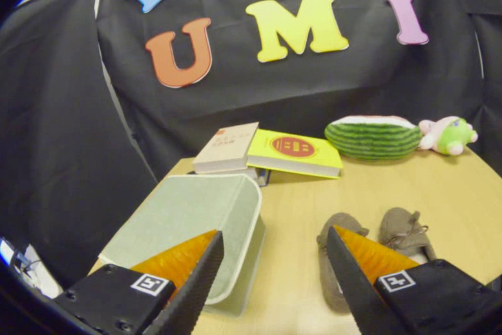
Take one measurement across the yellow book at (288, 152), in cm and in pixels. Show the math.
Physical size ≈ 26.7 cm
Opposite edges: (249, 146), (341, 161)
Size in the image = √((341 - 249)² + (161 - 146)²) = 93 px
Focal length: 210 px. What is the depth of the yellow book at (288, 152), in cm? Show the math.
Depth = focal length · physical size / size in the image = 210 · 26.7 / 93 = 60.3 cm
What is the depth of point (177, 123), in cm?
89.1
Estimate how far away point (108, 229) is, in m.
0.69
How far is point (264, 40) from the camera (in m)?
0.70
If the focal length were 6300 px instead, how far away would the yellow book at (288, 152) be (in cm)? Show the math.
Depth = focal length · physical size / size in the image = 6300 · 26.7 / 93 = 1808.7 cm
